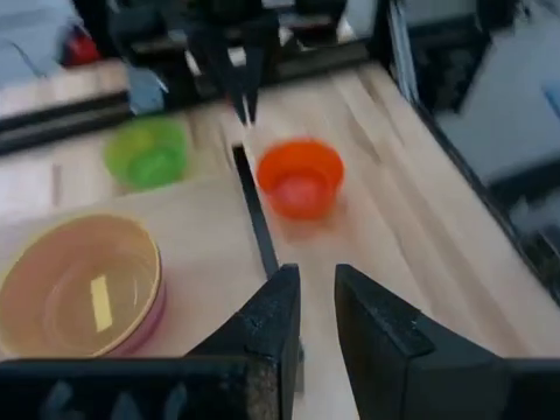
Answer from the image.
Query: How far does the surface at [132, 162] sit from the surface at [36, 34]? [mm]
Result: 2219 mm
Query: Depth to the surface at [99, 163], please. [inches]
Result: 23.2 in
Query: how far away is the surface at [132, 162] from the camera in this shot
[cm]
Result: 58.5 cm
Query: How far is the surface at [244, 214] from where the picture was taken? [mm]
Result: 350 mm
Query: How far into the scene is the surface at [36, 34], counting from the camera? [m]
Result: 2.200 m
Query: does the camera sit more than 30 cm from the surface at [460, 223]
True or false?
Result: True
